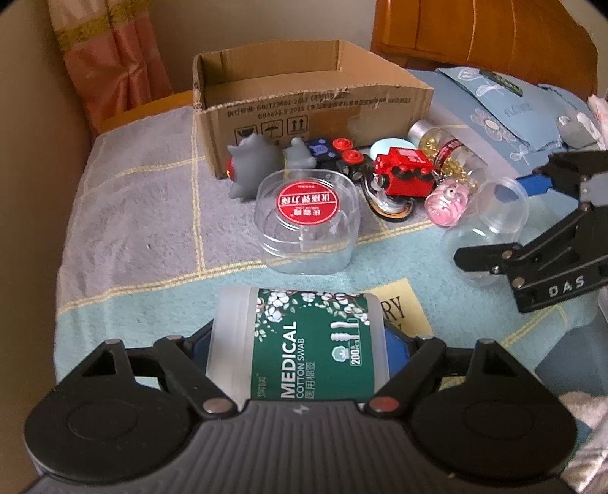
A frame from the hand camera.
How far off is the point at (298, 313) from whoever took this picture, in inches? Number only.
5.1
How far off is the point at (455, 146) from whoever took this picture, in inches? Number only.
9.6
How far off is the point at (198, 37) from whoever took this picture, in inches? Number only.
26.5
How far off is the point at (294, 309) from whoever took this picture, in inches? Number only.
5.1
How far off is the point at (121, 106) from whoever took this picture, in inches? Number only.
20.0
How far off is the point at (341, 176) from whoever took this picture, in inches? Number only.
8.4
